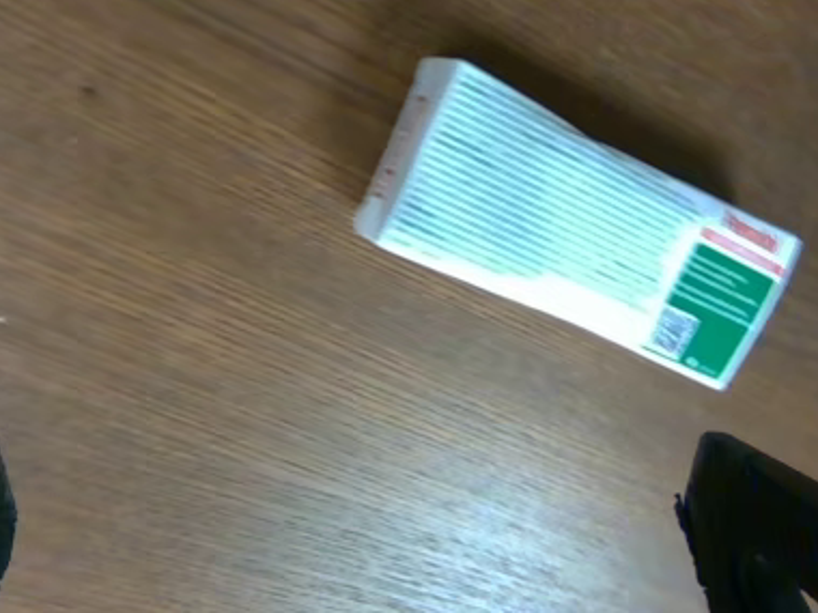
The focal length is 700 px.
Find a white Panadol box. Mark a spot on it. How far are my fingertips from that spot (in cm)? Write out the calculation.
Where the fingertips would meet: pixel (347, 474), depth ~ 9.5 cm
White Panadol box: pixel (509, 203), depth ~ 18.0 cm
Forward = object depth - fingertip depth = 18.0 - 9.5 = 8.5 cm
Right of the fingertips ~ 4.0 cm
Down from the fingertips ~ -4.0 cm
Total distance = sqrt(forward**2 + right**2 + down**2) = sqrt(8.5**2 + 4.0**2 + (-4.0)**2) = 10.2 cm
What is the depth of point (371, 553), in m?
0.229
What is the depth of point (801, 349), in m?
0.248
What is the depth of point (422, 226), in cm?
17.7
